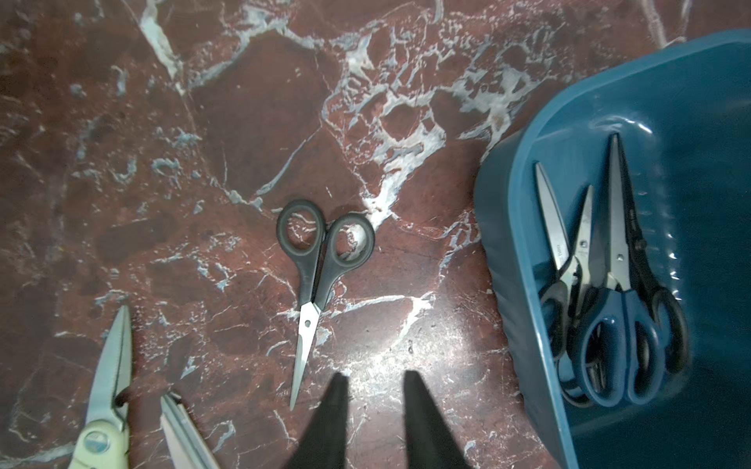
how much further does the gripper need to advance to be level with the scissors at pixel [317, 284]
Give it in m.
0.083 metres
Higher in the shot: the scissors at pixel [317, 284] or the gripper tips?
the scissors at pixel [317, 284]
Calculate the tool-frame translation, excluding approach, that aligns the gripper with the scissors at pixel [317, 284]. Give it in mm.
left by 40 millimetres, down by 23 millimetres
